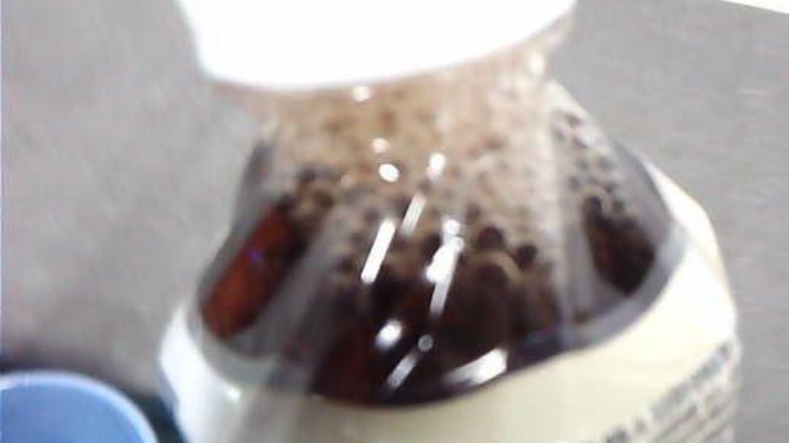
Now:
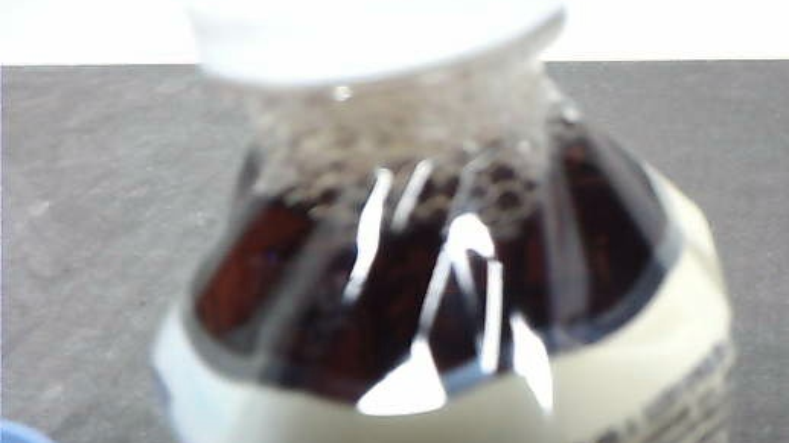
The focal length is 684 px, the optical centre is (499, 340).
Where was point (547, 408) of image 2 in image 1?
moved
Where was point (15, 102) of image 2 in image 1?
out of view
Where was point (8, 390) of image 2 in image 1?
out of view
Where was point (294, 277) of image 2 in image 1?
on the gripper
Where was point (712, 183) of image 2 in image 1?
[644, 136]
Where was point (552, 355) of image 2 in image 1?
moved
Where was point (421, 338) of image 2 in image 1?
moved
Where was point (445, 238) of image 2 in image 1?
moved
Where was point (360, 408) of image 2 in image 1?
moved
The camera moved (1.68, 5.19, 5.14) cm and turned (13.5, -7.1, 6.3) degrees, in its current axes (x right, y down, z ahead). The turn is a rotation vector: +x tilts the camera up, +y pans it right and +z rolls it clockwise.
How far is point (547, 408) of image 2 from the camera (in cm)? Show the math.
In image 1: it moved, so can't triangulate
Estimated depth ≈ 4.7 cm
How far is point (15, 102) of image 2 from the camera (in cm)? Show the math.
In image 1: out of view, so can't triangulate
Estimated depth ≈ 56.1 cm
